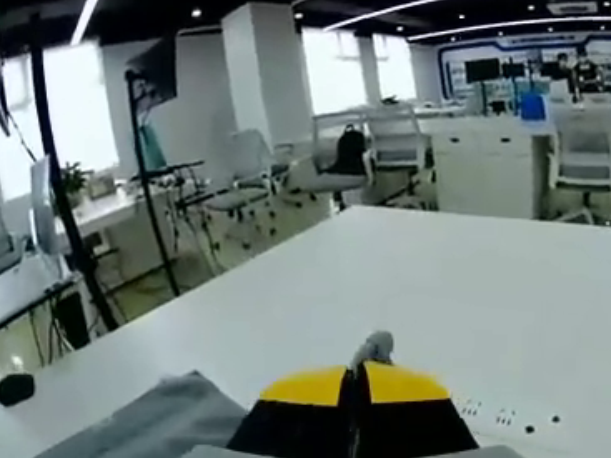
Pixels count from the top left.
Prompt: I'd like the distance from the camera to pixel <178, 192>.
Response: 2.25 m

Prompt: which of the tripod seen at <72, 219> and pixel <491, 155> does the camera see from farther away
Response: Pixel <491, 155>

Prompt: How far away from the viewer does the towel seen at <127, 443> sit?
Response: 0.35 m

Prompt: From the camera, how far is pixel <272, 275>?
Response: 0.76 m

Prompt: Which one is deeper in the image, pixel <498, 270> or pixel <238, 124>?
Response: Pixel <238, 124>

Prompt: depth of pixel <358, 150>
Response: 2.64 m

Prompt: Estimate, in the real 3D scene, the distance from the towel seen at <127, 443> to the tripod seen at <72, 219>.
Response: 0.60 m

